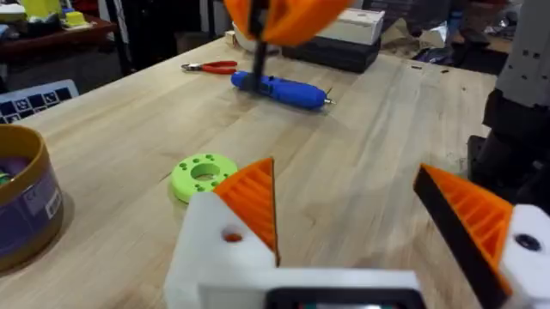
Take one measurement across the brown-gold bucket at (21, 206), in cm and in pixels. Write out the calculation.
Real size ≈ 13.3 cm
Edges: (32, 130), (32, 257)
Size in the image = 257 - 130 = 127 px
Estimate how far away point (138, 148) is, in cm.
48.4
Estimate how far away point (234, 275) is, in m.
0.112
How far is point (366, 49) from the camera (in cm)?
76.0
